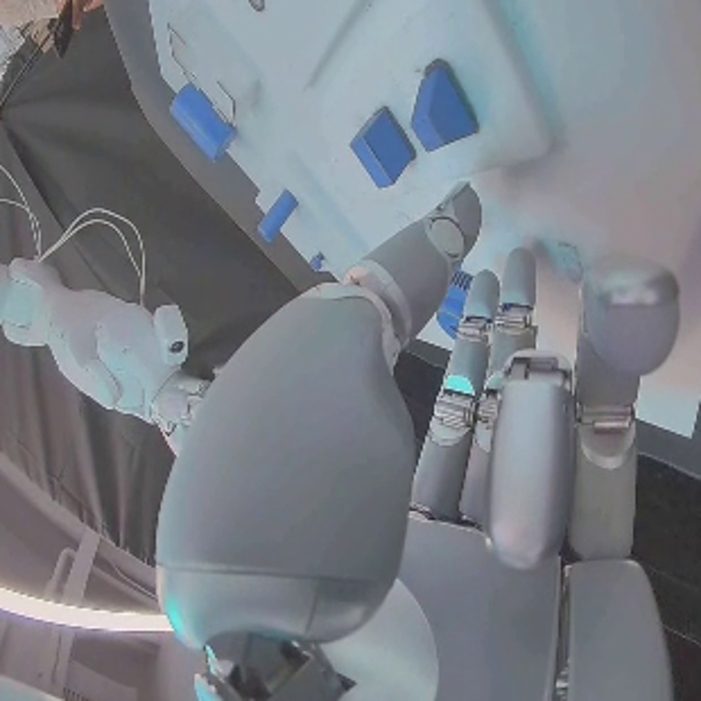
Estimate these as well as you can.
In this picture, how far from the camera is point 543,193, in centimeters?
9.5
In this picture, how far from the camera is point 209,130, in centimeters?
24.1
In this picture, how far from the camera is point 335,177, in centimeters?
19.9
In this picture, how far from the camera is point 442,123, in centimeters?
8.2
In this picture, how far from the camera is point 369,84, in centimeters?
10.9
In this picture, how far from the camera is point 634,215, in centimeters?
7.0
